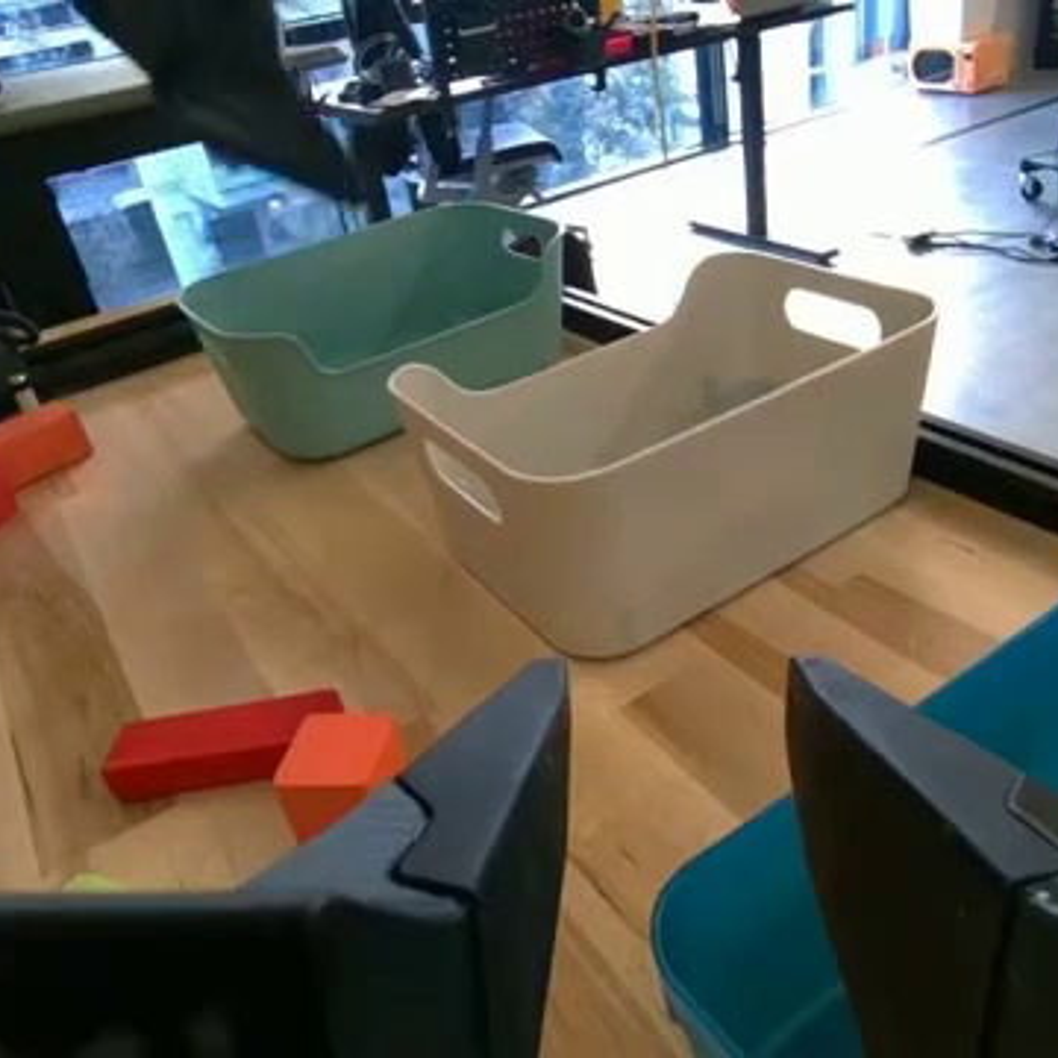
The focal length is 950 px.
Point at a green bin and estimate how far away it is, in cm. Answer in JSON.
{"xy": [433, 289], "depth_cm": 64.7}
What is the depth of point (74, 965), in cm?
3.6
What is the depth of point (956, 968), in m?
0.066
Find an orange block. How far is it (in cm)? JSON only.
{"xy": [348, 753], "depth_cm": 28.2}
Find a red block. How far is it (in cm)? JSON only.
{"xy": [216, 747], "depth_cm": 31.7}
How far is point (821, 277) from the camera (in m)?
0.422
